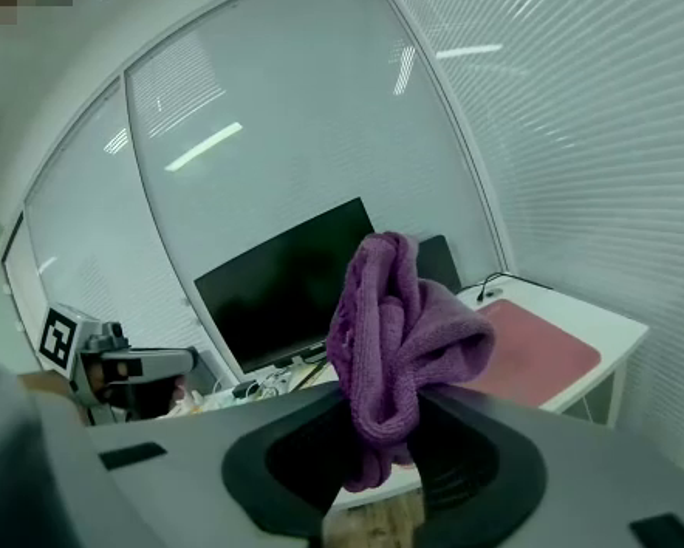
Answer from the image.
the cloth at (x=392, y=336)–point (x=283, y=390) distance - 31.0 inches
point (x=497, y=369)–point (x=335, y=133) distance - 35.1 inches
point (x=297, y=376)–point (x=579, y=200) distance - 40.6 inches
